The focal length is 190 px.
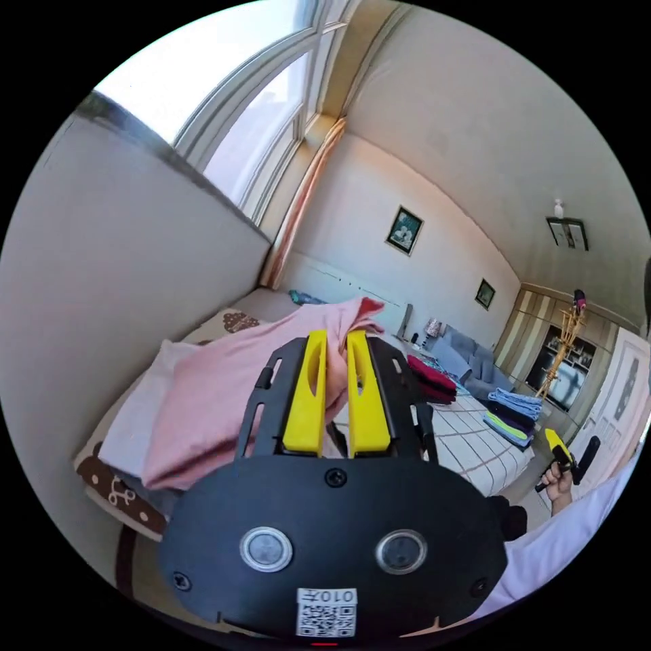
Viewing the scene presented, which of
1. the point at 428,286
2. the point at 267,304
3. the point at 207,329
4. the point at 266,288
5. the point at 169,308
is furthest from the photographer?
the point at 428,286

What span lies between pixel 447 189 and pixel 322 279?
116.17 inches

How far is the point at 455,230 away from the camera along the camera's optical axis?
3010 mm

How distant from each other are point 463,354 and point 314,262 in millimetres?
3548

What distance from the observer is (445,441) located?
0.80 metres

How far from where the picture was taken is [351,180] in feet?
8.24

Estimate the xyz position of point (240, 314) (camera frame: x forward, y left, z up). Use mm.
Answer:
(1357, 654, 139)

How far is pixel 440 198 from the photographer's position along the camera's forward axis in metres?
2.75

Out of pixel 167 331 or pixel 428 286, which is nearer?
pixel 167 331

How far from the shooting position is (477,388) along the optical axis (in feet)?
9.29

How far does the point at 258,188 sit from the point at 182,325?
210.7 cm

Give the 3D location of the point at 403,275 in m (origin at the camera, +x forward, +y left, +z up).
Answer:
(3.197, -1.374, 1.026)

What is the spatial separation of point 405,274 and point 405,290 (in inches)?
11.27

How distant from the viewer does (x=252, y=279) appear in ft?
7.19

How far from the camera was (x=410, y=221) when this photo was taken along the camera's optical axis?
2.87 m

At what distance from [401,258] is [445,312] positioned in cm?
155.4

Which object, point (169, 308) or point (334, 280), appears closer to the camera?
point (169, 308)

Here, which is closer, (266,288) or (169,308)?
(169,308)

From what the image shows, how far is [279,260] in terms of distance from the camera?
7.983 feet

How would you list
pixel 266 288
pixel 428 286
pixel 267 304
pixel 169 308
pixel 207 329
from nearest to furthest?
pixel 169 308, pixel 207 329, pixel 267 304, pixel 266 288, pixel 428 286

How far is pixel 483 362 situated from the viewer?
3655 millimetres

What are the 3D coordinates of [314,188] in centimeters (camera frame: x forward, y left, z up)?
(215.8, 16.1, 195.9)

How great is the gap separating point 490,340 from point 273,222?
568.1 cm
